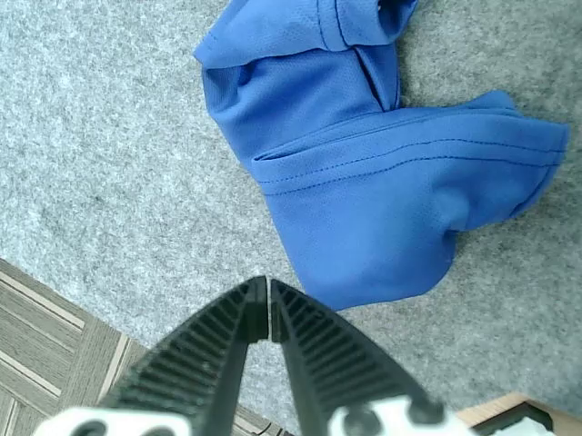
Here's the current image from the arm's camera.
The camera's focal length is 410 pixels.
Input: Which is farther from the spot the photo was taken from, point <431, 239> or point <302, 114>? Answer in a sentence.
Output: Point <302, 114> is more distant.
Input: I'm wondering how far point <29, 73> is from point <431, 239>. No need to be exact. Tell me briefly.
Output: Just about 280 mm.
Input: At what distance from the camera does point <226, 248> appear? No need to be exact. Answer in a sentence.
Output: I'd estimate 253 mm.
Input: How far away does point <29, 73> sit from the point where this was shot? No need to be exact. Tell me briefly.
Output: 278 mm or so.
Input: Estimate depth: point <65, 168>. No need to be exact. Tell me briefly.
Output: Estimated at 278 mm.
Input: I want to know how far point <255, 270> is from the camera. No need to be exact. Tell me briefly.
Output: 249 mm or so.
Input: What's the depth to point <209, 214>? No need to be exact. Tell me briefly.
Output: 253 mm.
